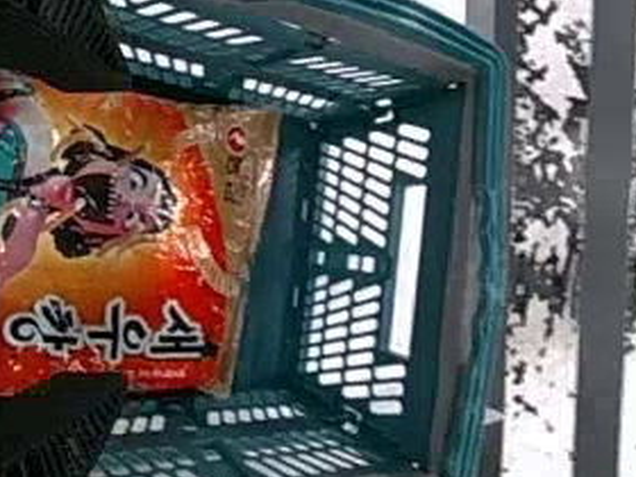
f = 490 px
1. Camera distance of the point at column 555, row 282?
68.8 inches
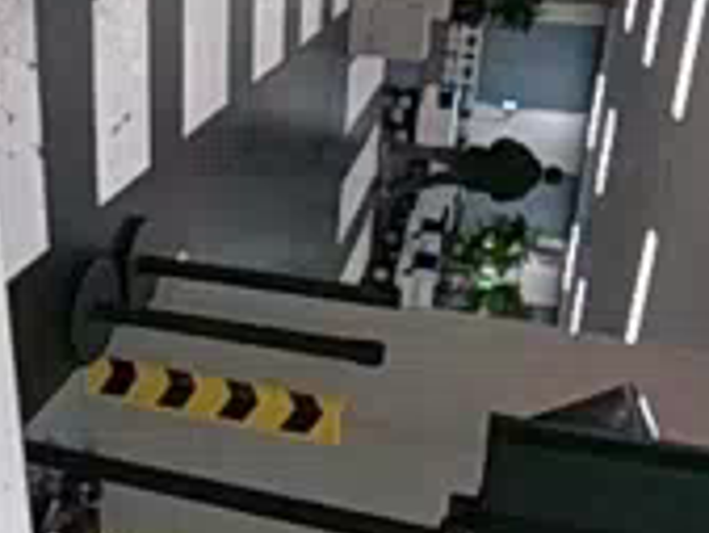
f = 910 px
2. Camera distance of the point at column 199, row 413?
105.3 inches
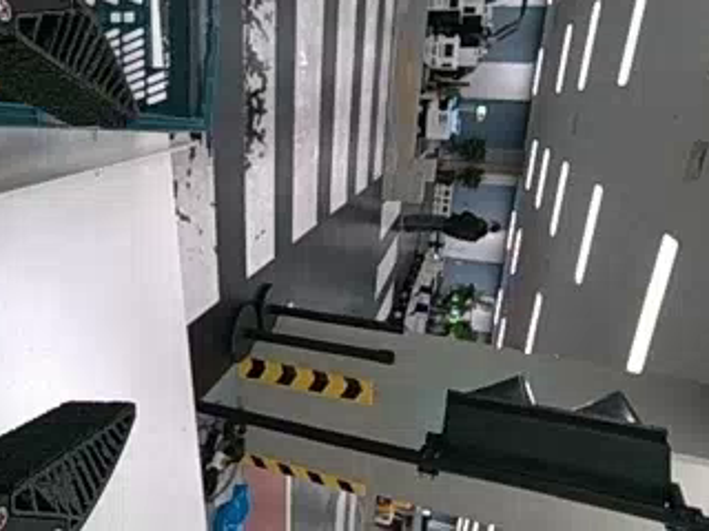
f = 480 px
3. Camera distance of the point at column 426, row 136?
358.1 inches
